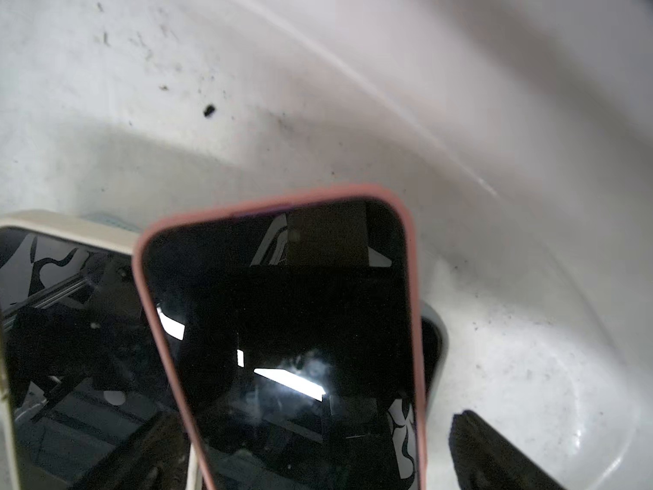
**Question:** How far do the arm's fingertips sit from the phone at (299, 363)?
**Answer:** approximately 2.1 centimeters

